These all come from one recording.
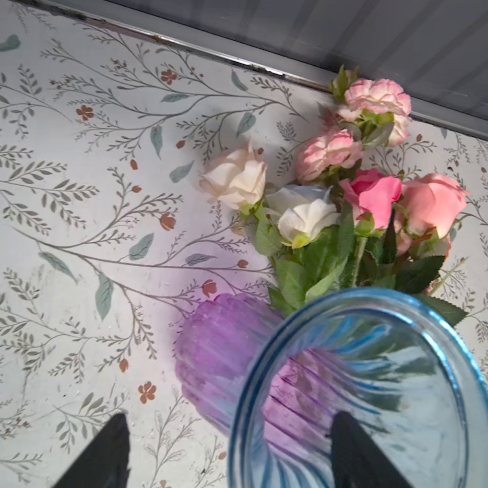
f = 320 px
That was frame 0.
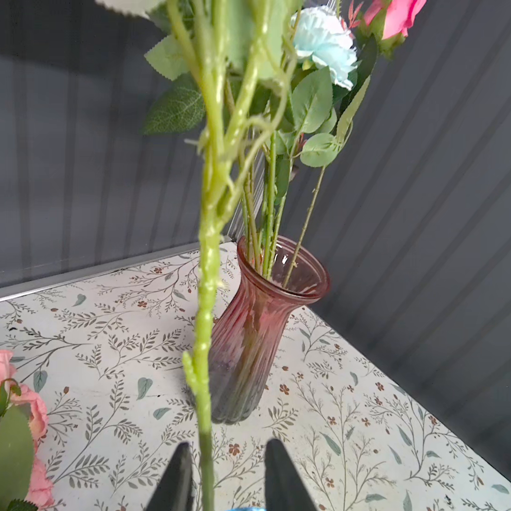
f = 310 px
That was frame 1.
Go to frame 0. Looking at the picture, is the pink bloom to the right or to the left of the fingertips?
right
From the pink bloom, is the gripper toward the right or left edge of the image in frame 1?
right
